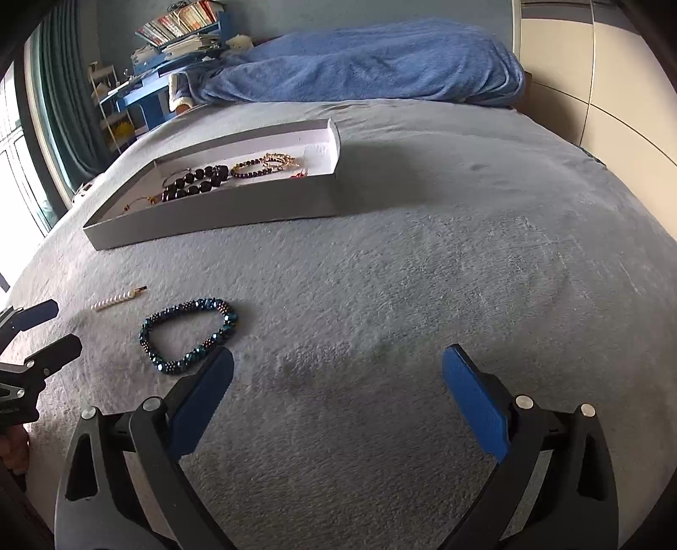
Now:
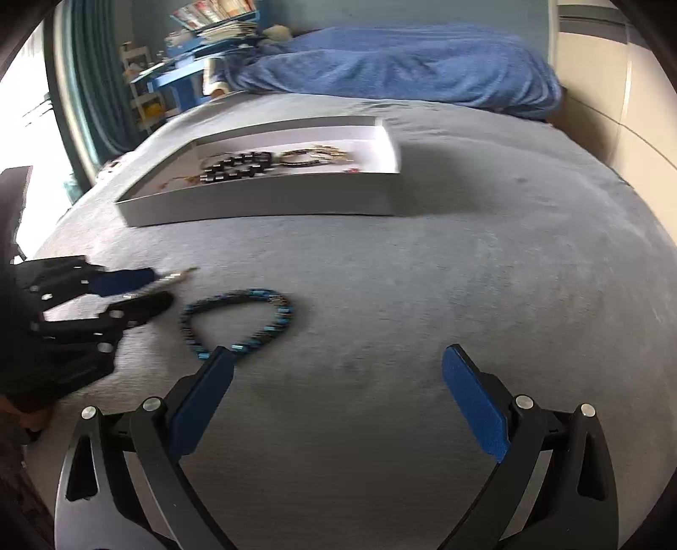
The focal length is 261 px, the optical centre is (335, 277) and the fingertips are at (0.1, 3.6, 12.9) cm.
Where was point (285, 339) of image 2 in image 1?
[229, 345]
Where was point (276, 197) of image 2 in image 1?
[229, 209]
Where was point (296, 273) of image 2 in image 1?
[242, 281]
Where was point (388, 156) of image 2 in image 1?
[332, 158]
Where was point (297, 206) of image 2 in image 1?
[246, 216]
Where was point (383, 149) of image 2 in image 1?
[332, 151]
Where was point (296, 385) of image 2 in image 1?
[243, 388]
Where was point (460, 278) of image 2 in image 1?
[405, 271]
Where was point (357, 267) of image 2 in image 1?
[299, 269]
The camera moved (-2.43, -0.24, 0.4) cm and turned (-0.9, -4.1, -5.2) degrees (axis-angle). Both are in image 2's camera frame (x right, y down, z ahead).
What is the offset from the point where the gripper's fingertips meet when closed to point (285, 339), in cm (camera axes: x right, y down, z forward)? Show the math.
In image 1: (229, 345)
Lens distortion: too large to triangulate
Estimated depth ~ 13.1 cm
Right of the camera = (x - centre x) * depth / focal length = (285 - 335) * 13.1 / 261 = -2.5 cm
Down from the camera = (y - centre y) * depth / focal length = (339 - 277) * 13.1 / 261 = 3.1 cm
Offset = (right, down, depth) - fingertips = (-2.5, 3.1, 13.1) - (0.1, 3.6, 12.9) = (-2.6, -0.5, 0.2) cm
Between the fingers? maybe
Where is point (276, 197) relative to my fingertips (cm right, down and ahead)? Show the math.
In image 1: (229, 209)
Lens distortion: too large to triangulate
Estimated depth ~ 19.3 cm
Right of the camera ~ -4.6 cm
Down from the camera ~ -6.3 cm
Offset = (right, down, depth) - fingertips = (-4.6, -6.3, 19.3) - (0.1, 3.6, 12.9) = (-4.7, -9.9, 6.4) cm
Between the fingers? no
